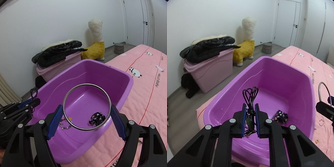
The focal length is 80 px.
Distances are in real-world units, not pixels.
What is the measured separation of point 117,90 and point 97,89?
12.8 cm

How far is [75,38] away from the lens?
1412 millimetres

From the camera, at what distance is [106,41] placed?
2000mm

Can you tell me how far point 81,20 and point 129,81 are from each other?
166.6 cm

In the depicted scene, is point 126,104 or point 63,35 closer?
point 126,104

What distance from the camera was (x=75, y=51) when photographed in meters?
1.042

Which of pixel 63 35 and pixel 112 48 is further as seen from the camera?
pixel 112 48

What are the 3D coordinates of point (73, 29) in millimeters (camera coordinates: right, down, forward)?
(-211, -1071, 1274)

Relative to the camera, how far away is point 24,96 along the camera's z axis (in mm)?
1300

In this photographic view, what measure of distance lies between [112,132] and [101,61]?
1.516m

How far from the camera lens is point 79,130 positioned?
30.7 cm

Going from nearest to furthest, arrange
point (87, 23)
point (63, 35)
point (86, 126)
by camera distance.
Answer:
point (86, 126), point (63, 35), point (87, 23)

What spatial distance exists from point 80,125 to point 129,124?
306 millimetres

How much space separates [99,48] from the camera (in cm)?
143.9

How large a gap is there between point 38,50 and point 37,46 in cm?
7.0

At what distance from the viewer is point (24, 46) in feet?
3.043

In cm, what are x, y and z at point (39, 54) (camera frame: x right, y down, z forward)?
(-60.8, -41.1, 92.3)

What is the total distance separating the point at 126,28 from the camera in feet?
6.547

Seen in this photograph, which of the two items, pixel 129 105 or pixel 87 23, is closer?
pixel 129 105

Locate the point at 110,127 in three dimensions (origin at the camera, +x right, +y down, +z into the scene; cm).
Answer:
(11.7, 19.3, 29.7)

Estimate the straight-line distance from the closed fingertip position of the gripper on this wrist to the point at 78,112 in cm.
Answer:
26.9

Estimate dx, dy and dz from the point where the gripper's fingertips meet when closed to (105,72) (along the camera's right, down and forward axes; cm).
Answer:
(8.8, -8.9, 20.4)

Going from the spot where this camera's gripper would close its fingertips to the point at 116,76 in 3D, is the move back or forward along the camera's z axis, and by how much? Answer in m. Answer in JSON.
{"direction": "forward", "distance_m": 0.167}

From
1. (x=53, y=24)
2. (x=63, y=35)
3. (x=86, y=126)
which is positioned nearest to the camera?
(x=86, y=126)

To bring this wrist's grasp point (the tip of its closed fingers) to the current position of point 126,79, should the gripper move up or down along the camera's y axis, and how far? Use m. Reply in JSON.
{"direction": "up", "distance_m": 0.060}

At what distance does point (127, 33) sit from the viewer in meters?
2.121

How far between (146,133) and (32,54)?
1503 mm
